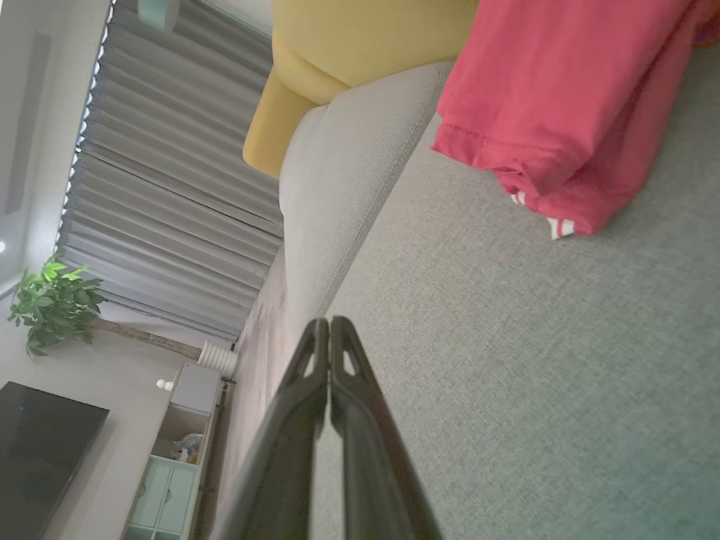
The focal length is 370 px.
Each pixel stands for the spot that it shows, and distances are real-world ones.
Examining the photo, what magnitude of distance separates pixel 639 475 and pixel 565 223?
0.100 metres

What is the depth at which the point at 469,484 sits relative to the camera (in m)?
0.164

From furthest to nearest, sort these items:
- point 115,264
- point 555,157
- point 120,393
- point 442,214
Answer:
point 115,264, point 120,393, point 442,214, point 555,157

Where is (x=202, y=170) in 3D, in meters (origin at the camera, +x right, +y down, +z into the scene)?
(-1.492, -0.945, 3.462)

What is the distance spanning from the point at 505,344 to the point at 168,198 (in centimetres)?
390.4

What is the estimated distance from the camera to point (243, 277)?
12.799 ft

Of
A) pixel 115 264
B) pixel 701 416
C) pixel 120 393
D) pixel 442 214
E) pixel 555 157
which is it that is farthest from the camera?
pixel 115 264

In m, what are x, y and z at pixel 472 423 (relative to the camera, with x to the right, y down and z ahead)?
(0.053, 0.073, 0.175)

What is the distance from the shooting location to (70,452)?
2085 mm

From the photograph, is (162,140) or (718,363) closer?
(718,363)

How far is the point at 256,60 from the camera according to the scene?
324.6 cm

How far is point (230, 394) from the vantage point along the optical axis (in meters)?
3.072

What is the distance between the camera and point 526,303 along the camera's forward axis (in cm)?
17.8

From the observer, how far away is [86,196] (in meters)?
3.354

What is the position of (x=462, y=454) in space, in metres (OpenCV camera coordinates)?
(0.049, 0.087, 0.173)

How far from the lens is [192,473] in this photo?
2143 millimetres

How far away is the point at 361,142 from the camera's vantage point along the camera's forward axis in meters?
0.691

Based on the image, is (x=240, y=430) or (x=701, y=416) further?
(x=240, y=430)

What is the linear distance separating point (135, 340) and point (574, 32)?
4.031 meters

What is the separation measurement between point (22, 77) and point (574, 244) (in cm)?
388.4

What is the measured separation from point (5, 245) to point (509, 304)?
176.10 inches

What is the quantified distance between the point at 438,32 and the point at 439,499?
24.13 inches
